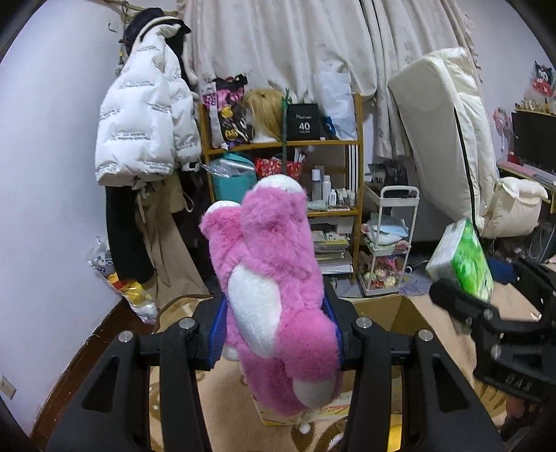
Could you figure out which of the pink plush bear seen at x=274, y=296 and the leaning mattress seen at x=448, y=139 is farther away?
the leaning mattress
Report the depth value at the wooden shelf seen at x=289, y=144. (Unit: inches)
33.1 in
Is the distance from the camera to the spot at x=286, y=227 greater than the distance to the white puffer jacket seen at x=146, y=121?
no
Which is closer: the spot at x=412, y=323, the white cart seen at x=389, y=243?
the spot at x=412, y=323
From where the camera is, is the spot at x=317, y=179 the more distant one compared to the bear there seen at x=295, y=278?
yes
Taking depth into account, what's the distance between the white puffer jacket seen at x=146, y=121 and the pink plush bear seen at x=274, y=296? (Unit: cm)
70.1 cm
